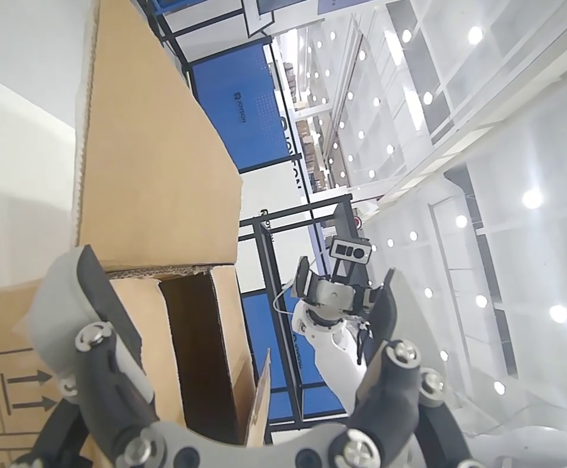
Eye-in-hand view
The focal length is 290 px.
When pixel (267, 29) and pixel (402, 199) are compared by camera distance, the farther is pixel (402, 199).
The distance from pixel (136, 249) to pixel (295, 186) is 3.1 meters.
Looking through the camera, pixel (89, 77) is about 0.1 meters away.
